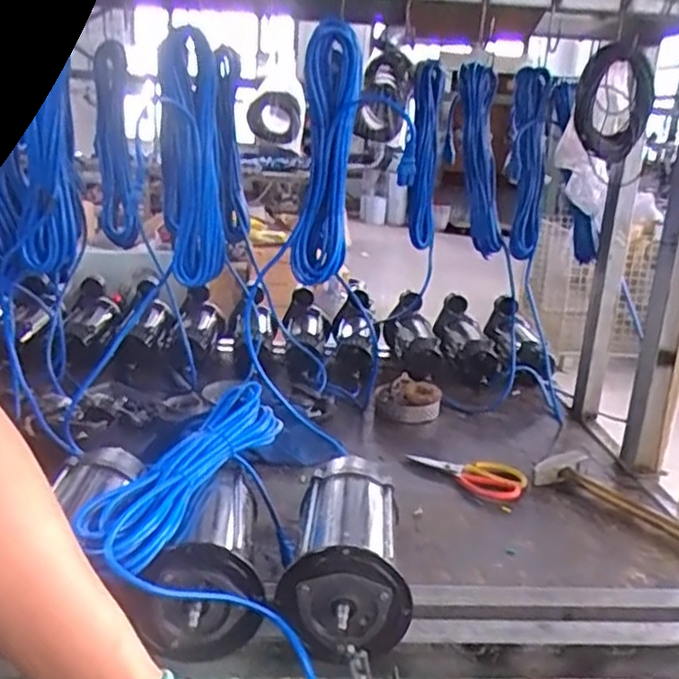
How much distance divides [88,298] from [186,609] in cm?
106.5

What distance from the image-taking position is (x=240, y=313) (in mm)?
1625

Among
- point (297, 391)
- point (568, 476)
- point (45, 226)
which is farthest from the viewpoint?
point (297, 391)

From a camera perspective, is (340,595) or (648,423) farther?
(648,423)

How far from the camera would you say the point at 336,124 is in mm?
953

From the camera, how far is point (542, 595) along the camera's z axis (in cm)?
86.8

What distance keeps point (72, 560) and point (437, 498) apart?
2.388 feet

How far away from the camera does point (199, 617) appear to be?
27.68 inches

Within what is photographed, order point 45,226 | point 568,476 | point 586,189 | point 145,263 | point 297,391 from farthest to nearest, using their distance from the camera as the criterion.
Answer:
point 145,263
point 297,391
point 568,476
point 586,189
point 45,226

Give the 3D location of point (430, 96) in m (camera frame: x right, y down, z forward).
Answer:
(0.162, -0.431, 1.236)

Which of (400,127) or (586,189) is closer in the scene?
(586,189)

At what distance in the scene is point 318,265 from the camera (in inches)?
39.49

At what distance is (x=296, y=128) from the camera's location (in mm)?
1239

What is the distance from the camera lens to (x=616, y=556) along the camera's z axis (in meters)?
0.974

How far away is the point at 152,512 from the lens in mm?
748

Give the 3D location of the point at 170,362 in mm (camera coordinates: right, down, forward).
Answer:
(-372, 50, 1531)

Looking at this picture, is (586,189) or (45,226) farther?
(586,189)

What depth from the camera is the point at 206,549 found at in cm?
71.7

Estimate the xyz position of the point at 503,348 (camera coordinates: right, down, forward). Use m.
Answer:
(0.380, 0.022, 1.613)

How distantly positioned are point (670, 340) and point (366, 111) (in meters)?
0.651

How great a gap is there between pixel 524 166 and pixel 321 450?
2.058 feet

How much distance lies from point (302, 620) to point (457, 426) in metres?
0.709

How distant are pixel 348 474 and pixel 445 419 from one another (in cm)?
53.6
